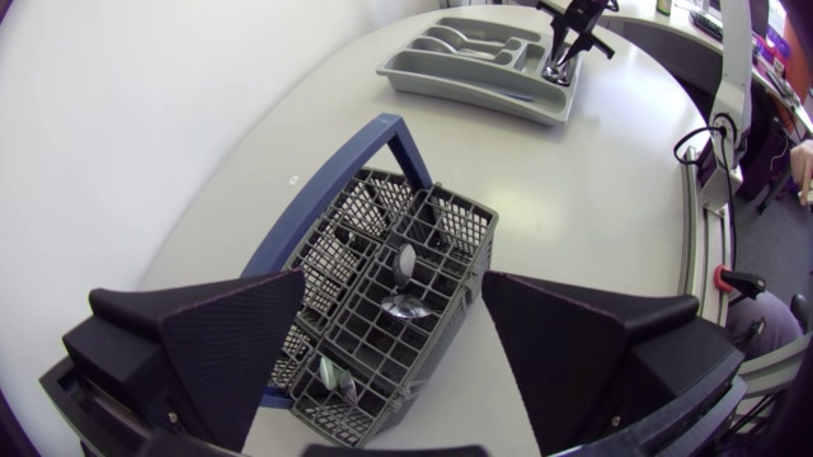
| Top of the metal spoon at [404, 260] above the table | 0.149 metres |
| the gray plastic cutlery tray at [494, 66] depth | 0.442 metres |
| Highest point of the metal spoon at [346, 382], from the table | 0.135 metres |
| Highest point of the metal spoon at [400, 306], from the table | 0.134 metres |
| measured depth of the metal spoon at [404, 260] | 0.193 metres |
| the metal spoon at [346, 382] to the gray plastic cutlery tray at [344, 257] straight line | 0.105 metres |
